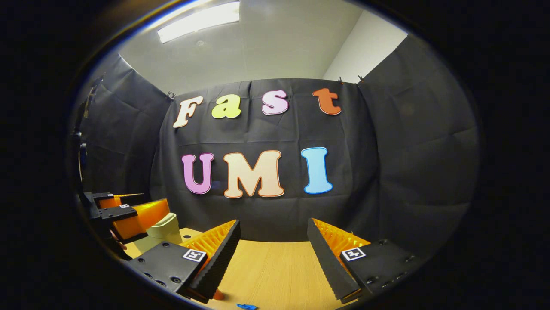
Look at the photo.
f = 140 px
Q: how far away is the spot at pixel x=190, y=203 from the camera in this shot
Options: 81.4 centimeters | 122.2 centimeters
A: 81.4 centimeters
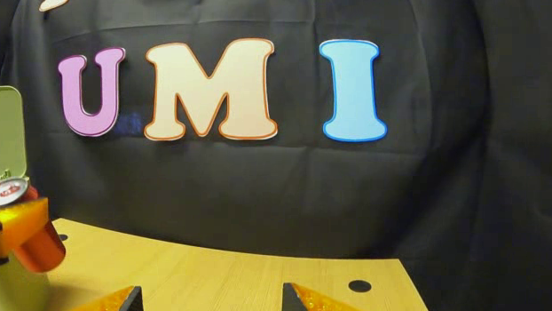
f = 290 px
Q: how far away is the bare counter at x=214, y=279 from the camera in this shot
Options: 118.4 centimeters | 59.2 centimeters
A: 59.2 centimeters
